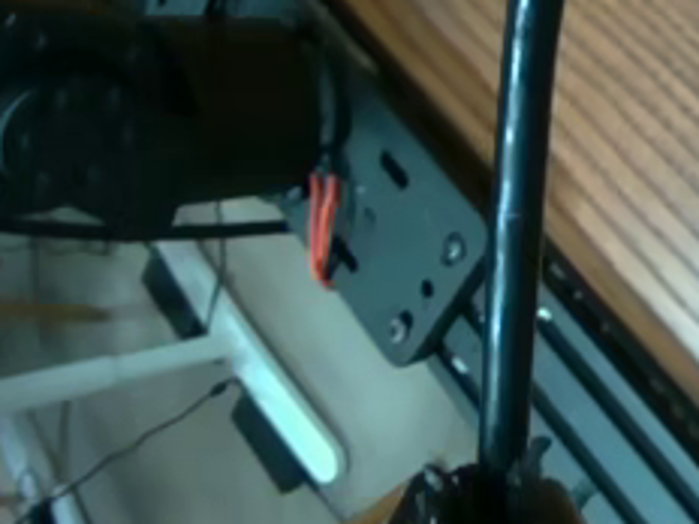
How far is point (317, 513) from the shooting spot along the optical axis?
1.80 metres

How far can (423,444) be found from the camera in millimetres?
1543

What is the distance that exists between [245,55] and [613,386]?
15.1 centimetres

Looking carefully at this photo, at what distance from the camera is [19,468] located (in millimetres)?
2705

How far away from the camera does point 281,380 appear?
176.0cm

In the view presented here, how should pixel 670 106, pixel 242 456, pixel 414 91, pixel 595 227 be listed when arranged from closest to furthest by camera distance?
pixel 670 106 < pixel 595 227 < pixel 414 91 < pixel 242 456

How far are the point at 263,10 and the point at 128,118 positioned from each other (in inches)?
4.52

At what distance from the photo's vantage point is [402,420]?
61.85 inches

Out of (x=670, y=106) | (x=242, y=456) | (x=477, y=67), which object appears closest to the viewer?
(x=670, y=106)

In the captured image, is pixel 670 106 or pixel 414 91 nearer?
pixel 670 106

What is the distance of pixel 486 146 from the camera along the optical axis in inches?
12.87

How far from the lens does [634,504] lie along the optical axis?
0.942ft

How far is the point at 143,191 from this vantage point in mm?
286

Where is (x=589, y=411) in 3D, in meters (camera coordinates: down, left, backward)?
(0.045, -0.073, -0.294)

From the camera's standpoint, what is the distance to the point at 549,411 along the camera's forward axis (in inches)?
11.97

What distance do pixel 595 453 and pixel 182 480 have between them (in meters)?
1.93

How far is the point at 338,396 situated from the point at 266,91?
55.04 inches

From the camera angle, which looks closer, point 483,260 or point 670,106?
point 670,106

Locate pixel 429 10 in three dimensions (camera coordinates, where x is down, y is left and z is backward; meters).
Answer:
(-0.089, -0.029, -0.339)

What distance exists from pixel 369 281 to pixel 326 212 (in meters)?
0.03

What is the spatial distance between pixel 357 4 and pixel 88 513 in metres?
2.31

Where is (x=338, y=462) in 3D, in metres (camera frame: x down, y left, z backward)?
(0.331, 0.009, -1.692)

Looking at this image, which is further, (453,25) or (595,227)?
(453,25)
